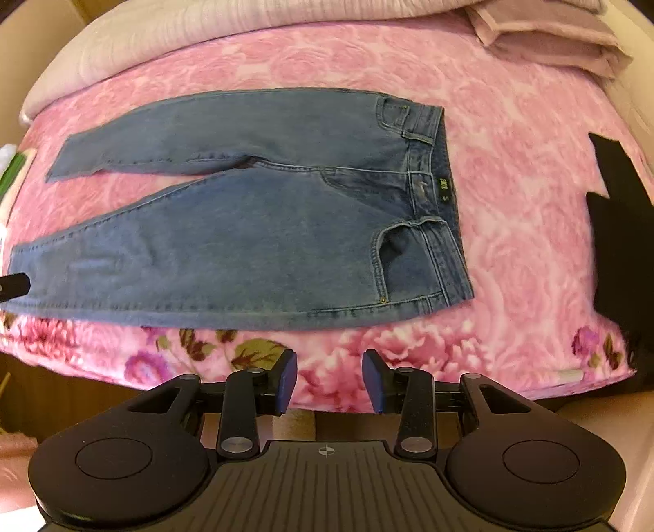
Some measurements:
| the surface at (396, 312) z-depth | 350mm |
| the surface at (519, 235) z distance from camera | 382mm |
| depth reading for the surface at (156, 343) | 377mm |
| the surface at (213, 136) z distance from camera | 468mm |
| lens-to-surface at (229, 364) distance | 364mm |
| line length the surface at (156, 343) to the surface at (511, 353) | 483mm |
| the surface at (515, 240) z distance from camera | 380mm |
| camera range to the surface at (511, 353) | 337mm |
